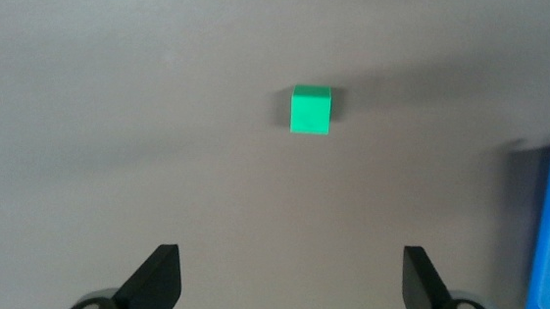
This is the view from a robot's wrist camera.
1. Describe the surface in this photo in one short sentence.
It is a plain, smooth, greyish surface with a few soft shadows on it.
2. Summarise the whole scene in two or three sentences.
A small green block sits alone on a plain greyish surface, casting soft shadows to its sides. Two black gripper fingers reach in from the bottom edge. Part of a bright blue object shows at the right edge.
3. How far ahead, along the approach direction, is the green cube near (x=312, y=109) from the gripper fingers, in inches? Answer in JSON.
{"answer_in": 7.1}
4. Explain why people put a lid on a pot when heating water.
A lid keeps heat and steam in, so the water boils sooner.
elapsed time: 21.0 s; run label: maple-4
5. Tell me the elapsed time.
21.0 seconds
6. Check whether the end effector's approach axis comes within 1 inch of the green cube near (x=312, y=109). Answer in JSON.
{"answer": false}
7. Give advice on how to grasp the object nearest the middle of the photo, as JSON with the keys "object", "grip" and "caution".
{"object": "green block", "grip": "close the two fingers on opposite flat sides", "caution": "line up with the faces so it doesn't twist or slip"}
